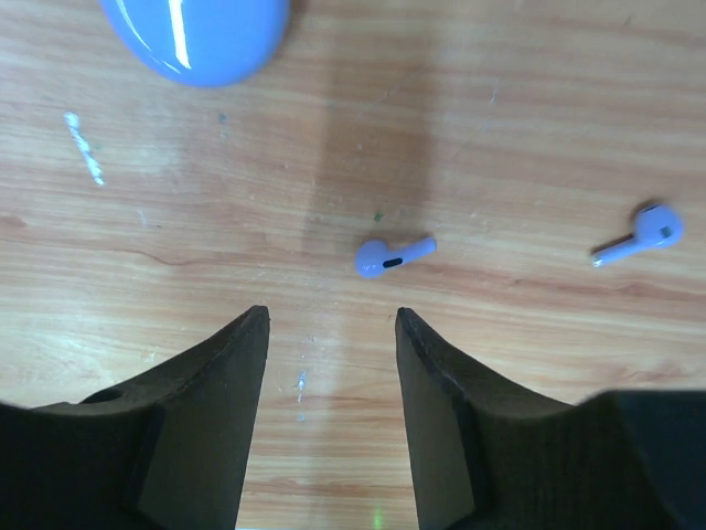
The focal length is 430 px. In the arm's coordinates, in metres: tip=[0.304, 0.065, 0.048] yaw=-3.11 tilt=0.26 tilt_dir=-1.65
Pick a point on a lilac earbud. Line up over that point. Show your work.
Lilac earbud: pixel (392, 256)
Going straight down, the gripper lands at: (331, 258)
Error right in the image ≈ 0.024 m
Error up in the image ≈ 0.004 m
Image right, in the arm's axes = (cos(yaw), sin(yaw)) = (cos(-3.11), sin(-3.11)) = (-1.000, -0.032)
Image up, in the arm's axes = (-sin(yaw), cos(yaw)) = (0.032, -1.000)
Move = error right × image right + error up × image up = 0.024 × (-1.000, -0.032) + 0.004 × (0.032, -1.000) = (-0.024, -0.005) m
Goal = tip + move = (0.304, 0.065) + (-0.024, -0.005) = (0.280, 0.060) m
Length of the move = √((-0.024)² + (-0.005)²) = 0.025 m
Lined up before the move (within 0.02 m)? 0.025 ≥ 0.02, so no
